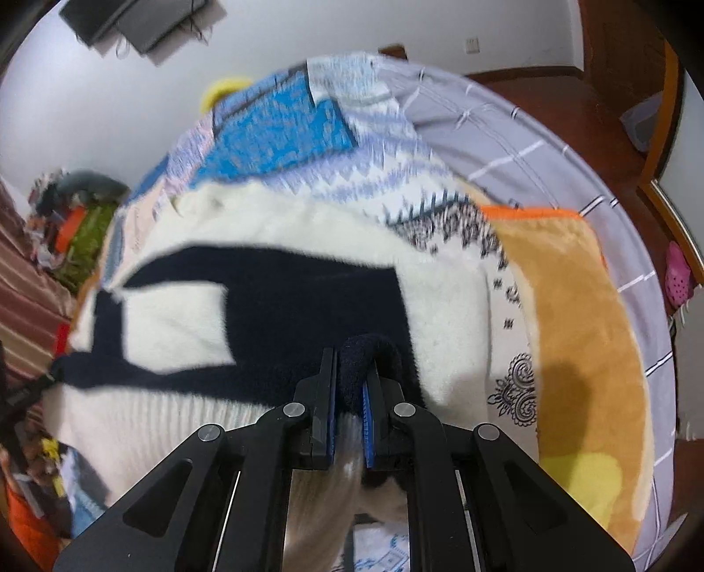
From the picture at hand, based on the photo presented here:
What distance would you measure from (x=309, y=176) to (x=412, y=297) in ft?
0.593

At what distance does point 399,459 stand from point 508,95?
5.283 feet

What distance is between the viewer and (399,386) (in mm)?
91

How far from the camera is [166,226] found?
241 millimetres

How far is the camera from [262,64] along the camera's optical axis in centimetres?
88.3

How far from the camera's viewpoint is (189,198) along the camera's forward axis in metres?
0.255

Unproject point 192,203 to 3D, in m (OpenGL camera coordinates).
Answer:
(-0.158, 0.092, -0.242)

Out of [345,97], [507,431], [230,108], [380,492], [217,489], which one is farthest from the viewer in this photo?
[230,108]

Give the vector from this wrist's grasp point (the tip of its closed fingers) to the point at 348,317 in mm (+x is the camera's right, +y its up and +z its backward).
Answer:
(1, 24, -8)

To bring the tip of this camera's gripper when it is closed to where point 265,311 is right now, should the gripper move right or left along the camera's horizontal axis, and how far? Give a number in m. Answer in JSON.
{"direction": "left", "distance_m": 0.044}

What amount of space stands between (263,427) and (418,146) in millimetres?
269

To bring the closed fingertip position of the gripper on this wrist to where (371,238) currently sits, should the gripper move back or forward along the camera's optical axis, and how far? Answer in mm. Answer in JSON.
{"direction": "forward", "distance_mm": 45}

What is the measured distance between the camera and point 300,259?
173 millimetres

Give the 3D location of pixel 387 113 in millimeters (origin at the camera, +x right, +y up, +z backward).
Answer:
(55, 225, -286)

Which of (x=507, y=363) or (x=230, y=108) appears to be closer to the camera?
(x=507, y=363)

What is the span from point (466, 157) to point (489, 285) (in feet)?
0.537

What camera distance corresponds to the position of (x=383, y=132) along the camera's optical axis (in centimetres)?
24.9

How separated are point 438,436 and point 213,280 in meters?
0.157

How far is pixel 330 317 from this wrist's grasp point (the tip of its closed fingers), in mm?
26

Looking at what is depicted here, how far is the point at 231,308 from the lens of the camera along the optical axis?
0.148 m

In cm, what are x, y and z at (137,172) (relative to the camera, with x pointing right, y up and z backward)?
(-123.9, 71.6, -115.7)

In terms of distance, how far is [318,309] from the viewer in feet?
0.461

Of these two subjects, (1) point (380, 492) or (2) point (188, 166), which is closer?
(1) point (380, 492)

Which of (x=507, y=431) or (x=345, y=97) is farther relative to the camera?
(x=345, y=97)

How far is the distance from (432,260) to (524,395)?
0.104m

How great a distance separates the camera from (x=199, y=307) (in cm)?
15.1

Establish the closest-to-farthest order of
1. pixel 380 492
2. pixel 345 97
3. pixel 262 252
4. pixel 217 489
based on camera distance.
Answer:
pixel 217 489 < pixel 380 492 < pixel 262 252 < pixel 345 97
